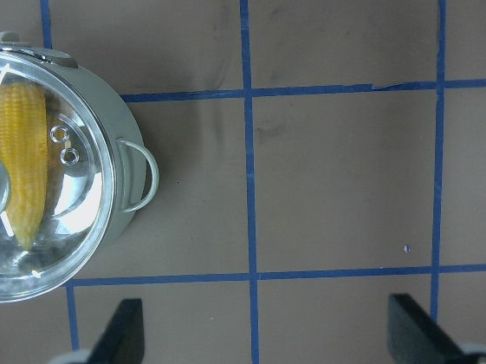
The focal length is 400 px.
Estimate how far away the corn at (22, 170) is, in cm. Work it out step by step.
Physical size ≈ 17.5 cm
Endpoints: (20, 82), (25, 248)
Apparent size = √((25 - 20)² + (248 - 82)²) = 166 px
Distance = focal length × physical size / apparent size = 400 × 17.5 / 166 = 42.2 cm
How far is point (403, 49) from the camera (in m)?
0.489
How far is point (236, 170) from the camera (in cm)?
51.1
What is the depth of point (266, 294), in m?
0.532
